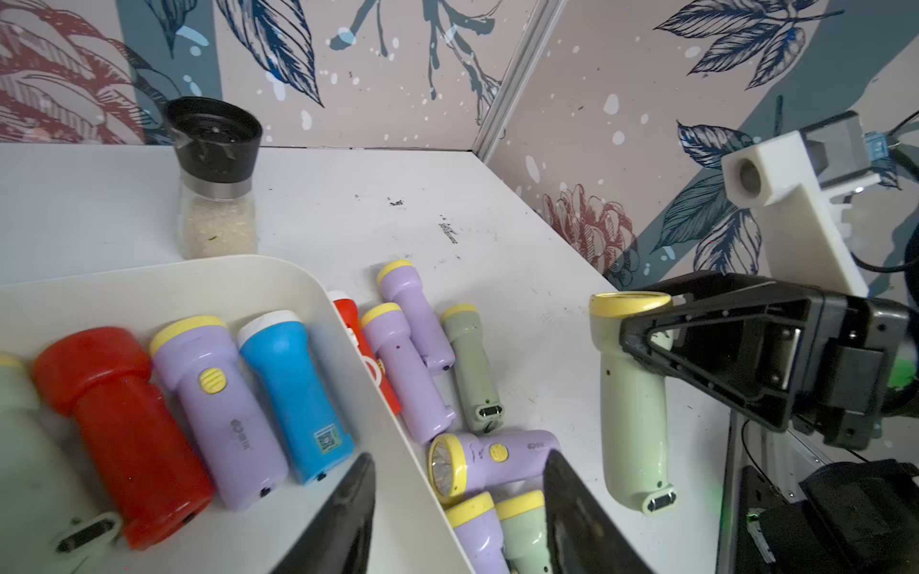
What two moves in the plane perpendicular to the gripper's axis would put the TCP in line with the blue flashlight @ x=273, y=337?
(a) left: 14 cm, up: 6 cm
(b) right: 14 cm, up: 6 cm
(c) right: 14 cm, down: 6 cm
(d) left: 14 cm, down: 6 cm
d
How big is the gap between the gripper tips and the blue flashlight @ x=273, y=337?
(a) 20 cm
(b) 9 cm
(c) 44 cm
a
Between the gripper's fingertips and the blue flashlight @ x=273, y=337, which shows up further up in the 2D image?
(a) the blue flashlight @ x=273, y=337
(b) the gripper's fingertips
a
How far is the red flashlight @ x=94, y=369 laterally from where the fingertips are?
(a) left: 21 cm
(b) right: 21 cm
a
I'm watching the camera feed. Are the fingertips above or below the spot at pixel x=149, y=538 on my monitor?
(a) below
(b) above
b
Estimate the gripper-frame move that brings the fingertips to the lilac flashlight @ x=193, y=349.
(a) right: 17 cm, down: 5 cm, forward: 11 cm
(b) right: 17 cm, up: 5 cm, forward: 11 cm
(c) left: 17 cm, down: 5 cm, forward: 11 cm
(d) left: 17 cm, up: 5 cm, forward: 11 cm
c
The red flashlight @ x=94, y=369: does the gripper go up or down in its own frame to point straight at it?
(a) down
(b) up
a
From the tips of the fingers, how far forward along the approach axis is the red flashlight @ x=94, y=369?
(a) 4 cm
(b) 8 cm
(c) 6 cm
b
